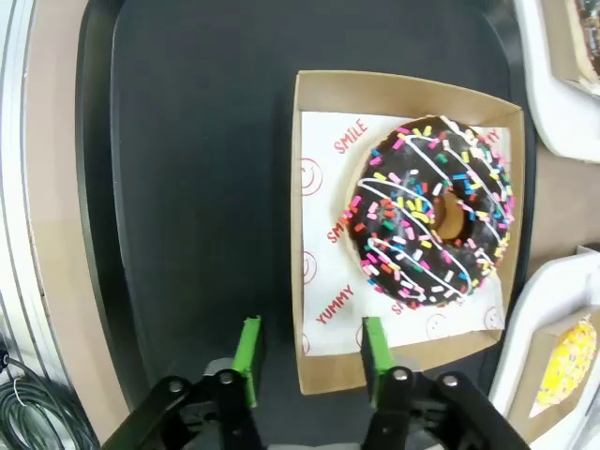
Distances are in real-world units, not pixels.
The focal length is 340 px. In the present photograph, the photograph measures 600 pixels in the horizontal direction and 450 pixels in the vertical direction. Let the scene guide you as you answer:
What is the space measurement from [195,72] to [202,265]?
92 mm

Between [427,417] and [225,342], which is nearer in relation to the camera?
[427,417]

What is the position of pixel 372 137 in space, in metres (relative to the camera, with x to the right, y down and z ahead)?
(0.039, -0.049, 0.164)

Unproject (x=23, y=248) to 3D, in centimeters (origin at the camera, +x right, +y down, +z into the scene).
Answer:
(-28.1, 1.4, 27.6)

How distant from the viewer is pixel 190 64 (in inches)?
5.52

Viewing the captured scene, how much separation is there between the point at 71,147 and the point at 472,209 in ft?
0.677

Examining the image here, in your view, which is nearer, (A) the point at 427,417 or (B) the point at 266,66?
(A) the point at 427,417

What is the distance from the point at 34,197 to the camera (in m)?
0.145

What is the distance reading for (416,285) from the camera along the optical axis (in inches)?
6.29

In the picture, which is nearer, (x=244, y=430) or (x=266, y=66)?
(x=244, y=430)

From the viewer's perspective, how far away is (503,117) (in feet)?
0.551

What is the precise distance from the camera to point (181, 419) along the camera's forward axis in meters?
0.090

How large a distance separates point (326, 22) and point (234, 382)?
6.18 inches

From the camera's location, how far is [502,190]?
15.8 centimetres

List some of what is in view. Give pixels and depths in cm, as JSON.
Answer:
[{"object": "tray", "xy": [187, 187], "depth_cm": 15.2}]

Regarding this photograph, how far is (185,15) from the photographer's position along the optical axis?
0.440 ft

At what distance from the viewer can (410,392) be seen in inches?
3.58

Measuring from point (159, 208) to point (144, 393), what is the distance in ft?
0.359
